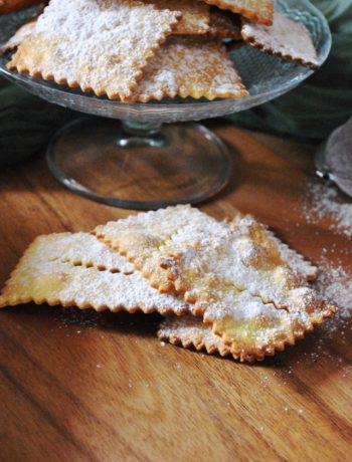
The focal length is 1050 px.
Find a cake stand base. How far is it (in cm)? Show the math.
Position in the image: (140, 162)
Opposite edges: (47, 156), (230, 168)
Size in pixels = sqrt((230 - 47)^2 + (168 - 156)^2) = 183 px
Actual size ≈ 11.5 cm
Depth = focal length * actual size / size in pixels = 1050 * 11.5 / 183 = 66.0 cm
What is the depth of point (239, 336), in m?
0.516
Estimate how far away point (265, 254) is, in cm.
55.3
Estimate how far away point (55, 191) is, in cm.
62.6
